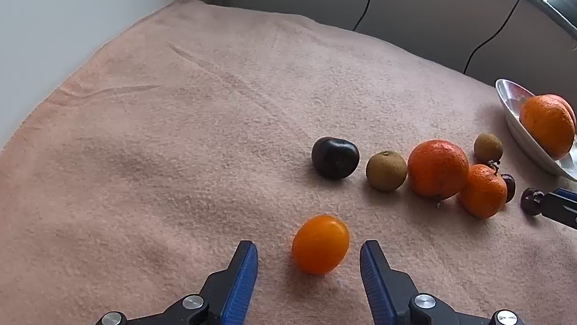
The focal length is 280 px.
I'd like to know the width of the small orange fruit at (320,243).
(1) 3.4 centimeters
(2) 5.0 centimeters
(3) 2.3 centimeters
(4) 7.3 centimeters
3
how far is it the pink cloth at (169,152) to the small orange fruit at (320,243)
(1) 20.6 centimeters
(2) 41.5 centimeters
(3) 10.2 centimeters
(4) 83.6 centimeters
3
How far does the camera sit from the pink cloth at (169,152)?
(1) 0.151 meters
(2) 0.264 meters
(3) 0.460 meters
1
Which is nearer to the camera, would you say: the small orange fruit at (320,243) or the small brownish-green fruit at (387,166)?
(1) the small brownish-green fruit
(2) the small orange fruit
2
